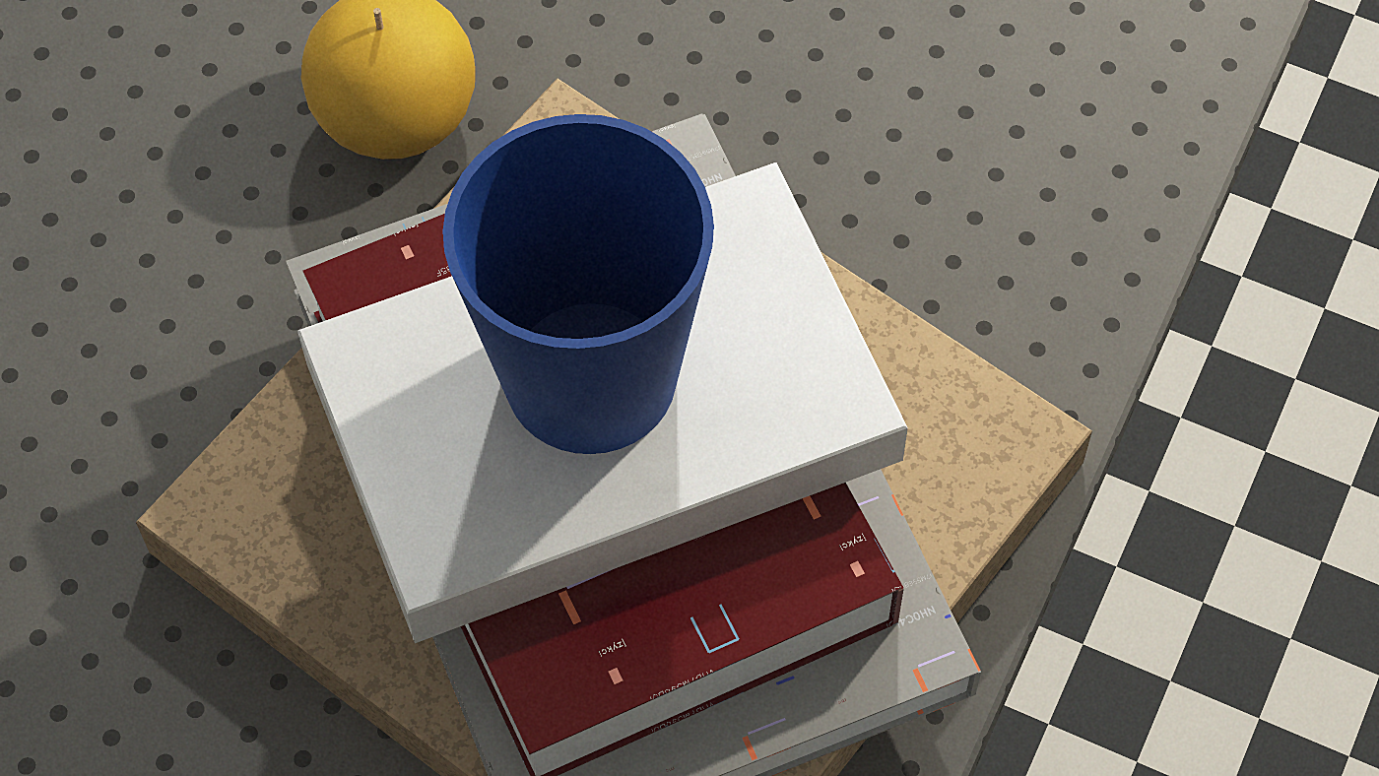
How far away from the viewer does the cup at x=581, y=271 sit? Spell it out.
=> eighty-five centimetres
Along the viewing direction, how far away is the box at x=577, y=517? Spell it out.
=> eighty-four centimetres
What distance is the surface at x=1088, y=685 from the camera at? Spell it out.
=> one hundred sixty-seven centimetres
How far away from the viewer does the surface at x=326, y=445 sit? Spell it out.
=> ninety-three centimetres
